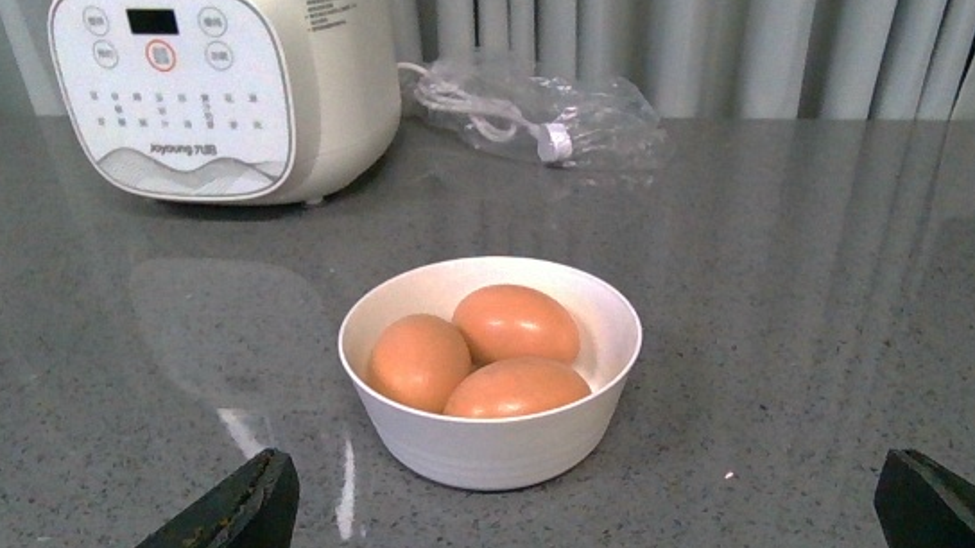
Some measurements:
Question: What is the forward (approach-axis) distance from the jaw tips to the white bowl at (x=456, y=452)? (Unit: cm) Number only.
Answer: 10.9

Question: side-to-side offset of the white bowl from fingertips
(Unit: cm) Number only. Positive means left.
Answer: 2.9

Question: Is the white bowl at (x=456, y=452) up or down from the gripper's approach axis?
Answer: down

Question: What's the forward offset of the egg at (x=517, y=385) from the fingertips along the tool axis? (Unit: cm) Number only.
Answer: 12.8

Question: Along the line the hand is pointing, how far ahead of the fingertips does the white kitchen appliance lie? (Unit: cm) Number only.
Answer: 34.9

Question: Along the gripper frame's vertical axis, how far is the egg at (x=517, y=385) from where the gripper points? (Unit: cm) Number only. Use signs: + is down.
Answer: 7.9

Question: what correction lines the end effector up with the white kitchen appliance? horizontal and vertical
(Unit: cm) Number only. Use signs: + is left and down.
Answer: 17.4, -1.2

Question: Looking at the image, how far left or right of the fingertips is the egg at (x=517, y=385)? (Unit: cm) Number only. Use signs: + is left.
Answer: 0.8

